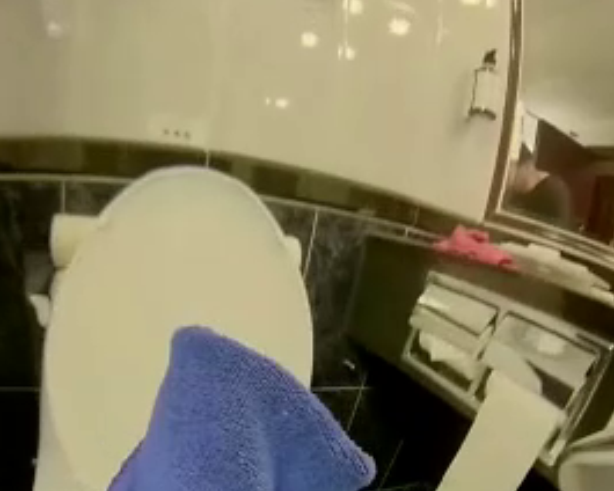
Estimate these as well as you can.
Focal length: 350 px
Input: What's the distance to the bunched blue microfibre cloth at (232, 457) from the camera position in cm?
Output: 8.4 cm
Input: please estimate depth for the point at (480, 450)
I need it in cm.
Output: 42.2 cm
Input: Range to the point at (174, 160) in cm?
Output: 58.6 cm
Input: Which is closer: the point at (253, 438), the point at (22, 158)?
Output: the point at (253, 438)
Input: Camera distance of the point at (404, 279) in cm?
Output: 66.2 cm
